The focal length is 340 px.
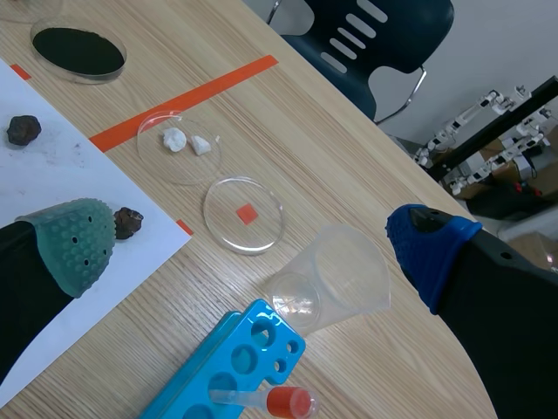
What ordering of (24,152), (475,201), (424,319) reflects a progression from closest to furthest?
1. (24,152)
2. (424,319)
3. (475,201)

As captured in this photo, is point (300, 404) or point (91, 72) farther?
point (91, 72)

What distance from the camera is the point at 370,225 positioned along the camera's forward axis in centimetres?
45.2

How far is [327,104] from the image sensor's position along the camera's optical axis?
542mm

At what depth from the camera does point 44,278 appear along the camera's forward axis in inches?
3.24

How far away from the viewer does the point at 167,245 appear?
0.308 meters

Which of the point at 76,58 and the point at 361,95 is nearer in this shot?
the point at 76,58

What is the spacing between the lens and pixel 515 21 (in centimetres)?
128.4

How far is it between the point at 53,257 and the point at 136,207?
0.241 m

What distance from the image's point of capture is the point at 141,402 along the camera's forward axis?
9.56 inches

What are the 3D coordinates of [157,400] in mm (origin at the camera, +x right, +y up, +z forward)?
(-75, -114, 200)

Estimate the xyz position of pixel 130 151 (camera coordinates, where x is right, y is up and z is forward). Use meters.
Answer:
(-0.153, 0.055, 0.336)

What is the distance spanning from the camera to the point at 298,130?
47.7cm

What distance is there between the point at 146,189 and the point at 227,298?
12.8cm

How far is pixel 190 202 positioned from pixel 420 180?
39.2 centimetres

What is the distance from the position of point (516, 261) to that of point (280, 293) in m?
0.259

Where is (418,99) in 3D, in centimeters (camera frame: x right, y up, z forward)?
(65.8, 52.5, 166.0)

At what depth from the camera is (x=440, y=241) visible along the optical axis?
8.9cm

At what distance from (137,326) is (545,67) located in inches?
71.89

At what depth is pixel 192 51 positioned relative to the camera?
45.1 centimetres

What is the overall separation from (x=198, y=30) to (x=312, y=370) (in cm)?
45.7

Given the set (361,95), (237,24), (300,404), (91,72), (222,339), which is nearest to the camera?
(300,404)

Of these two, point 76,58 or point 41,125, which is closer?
point 41,125
